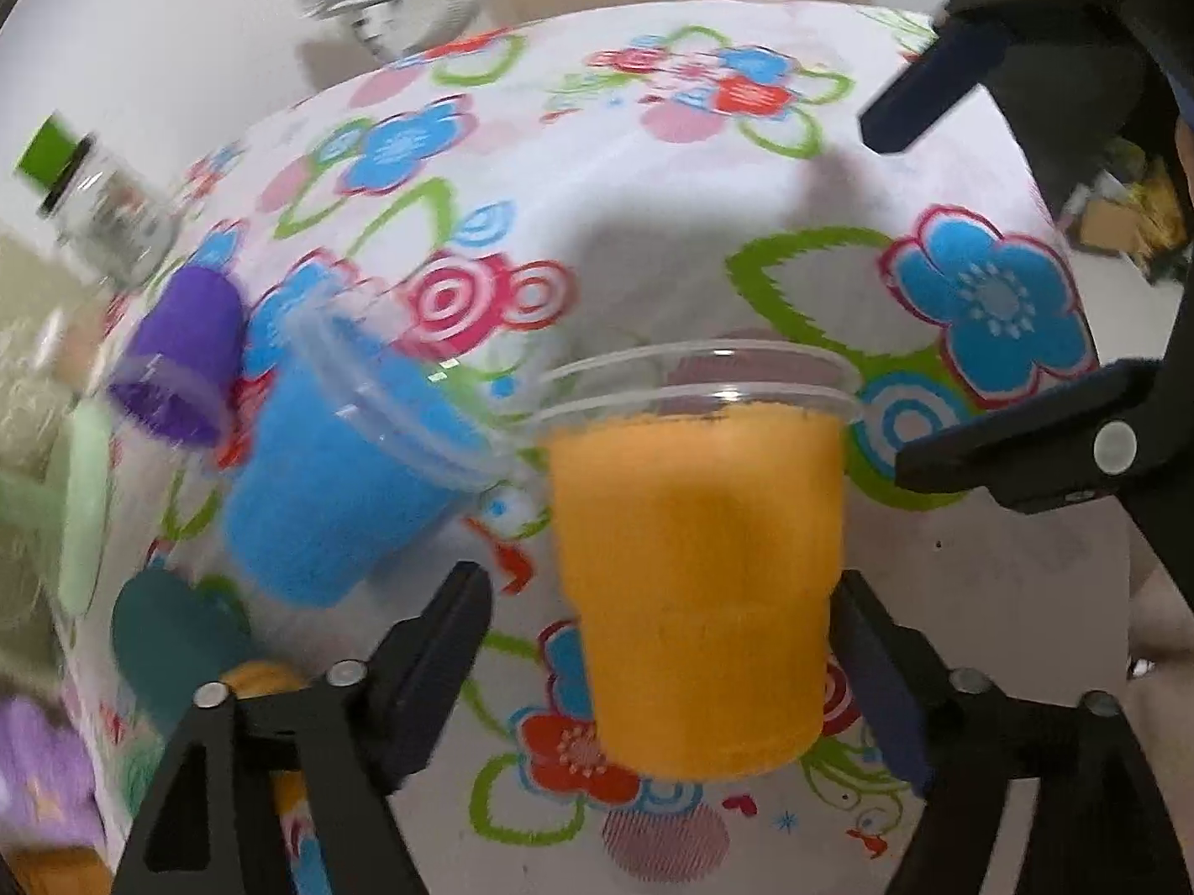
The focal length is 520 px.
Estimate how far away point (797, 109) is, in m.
0.197
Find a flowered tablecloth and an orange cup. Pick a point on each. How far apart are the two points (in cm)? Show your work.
Flowered tablecloth: at (649, 216), depth ~ 18.6 cm
Orange cup: at (698, 587), depth ~ 8.5 cm
Gap in the image plane ~ 10.9 cm
Depth gap = 18.6 - 8.5 = 10.1 cm
Straight-line distance = sqrt(gap in the image plane**2 + depth gap**2) = sqrt(10.9**2 + 10.1**2) = 14.9 cm
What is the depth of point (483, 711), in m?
0.140
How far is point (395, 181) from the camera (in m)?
0.219
